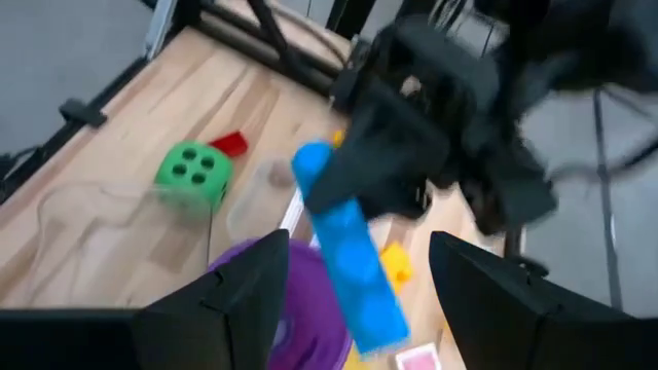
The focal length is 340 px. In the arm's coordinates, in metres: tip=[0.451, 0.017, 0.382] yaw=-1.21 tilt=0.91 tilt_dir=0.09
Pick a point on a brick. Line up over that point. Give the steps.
Brick: pixel (354, 272)
Spot straight below the gripper: (241, 339)
Gap right in the picture ≈ 0.028 m
Gap up in the picture ≈ 0.012 m
Picture right, in the arm's axes = (cos(yaw), sin(yaw)) = (cos(-1.21), sin(-1.21)) = (0.353, -0.936)
Picture up, in the arm's axes = (-sin(yaw), cos(yaw)) = (0.936, 0.353)
Move = gap right × picture right + gap up × picture up = 0.028 × (0.353, -0.936) + 0.012 × (0.936, 0.353) = (0.021, -0.022) m
Goal = tip + move = (0.451, 0.017) + (0.021, -0.022) = (0.472, -0.005) m
Length of the move = √(0.021² + (-0.022)²) = 0.030 m
Lined up before moving (within 0.02 m)? 0.030 ≥ 0.02, so no
